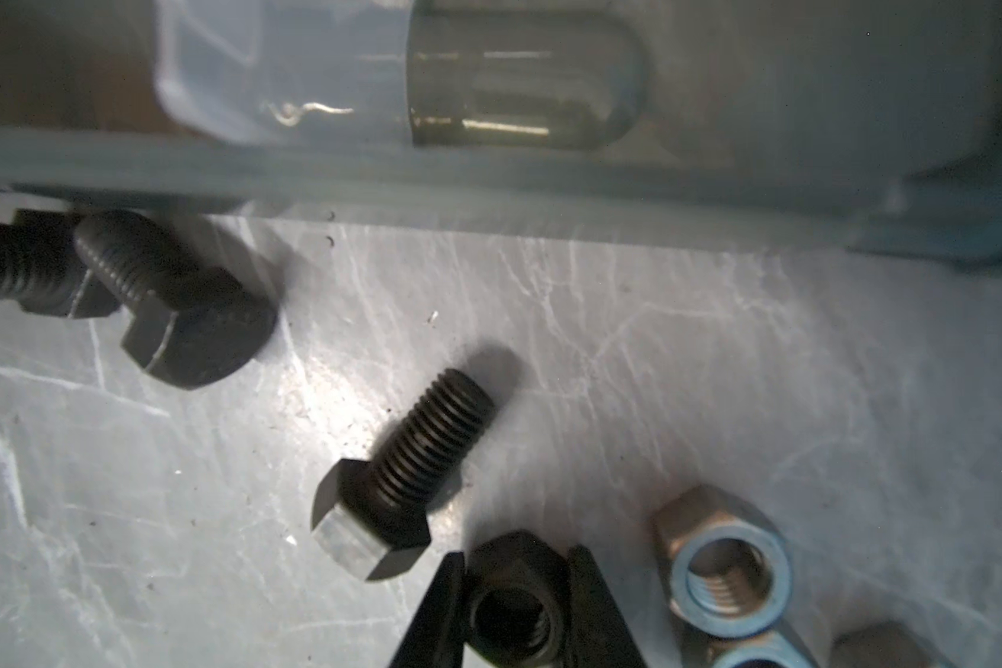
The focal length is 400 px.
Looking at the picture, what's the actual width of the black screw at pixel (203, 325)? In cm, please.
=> Close to 2.3 cm.
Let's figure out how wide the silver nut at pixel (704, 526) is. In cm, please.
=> Approximately 2.5 cm.
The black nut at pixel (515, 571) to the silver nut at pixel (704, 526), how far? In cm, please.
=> Roughly 4.0 cm in a straight line.
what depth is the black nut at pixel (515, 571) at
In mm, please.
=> About 84 mm.
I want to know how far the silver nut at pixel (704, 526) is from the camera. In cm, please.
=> It's about 8.1 cm away.
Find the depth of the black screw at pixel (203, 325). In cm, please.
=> The depth is 8.2 cm.
